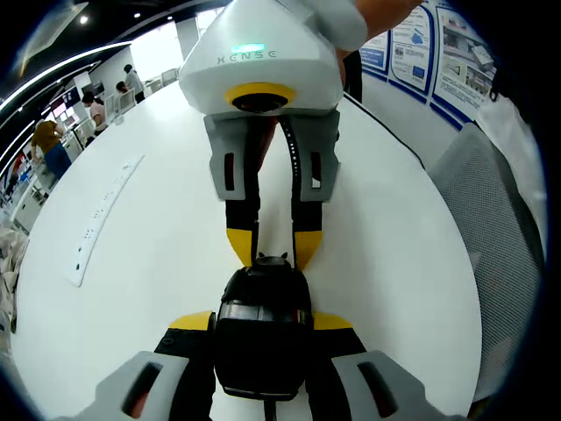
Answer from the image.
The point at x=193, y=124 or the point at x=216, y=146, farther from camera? The point at x=193, y=124
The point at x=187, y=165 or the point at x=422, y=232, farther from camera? The point at x=187, y=165
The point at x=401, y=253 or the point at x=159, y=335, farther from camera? The point at x=401, y=253
